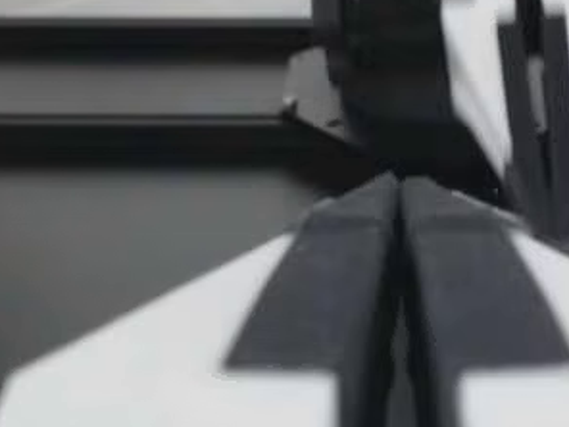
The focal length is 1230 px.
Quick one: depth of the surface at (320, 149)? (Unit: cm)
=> ~76.7 centimeters
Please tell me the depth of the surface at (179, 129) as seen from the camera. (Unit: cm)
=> ~78.0 centimeters
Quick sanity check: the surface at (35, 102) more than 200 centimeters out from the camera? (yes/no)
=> no
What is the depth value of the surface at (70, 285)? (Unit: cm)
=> ~66.0 centimeters
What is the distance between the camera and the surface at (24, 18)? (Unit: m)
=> ~0.950 meters
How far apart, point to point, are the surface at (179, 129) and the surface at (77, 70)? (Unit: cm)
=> ~14.9 centimeters
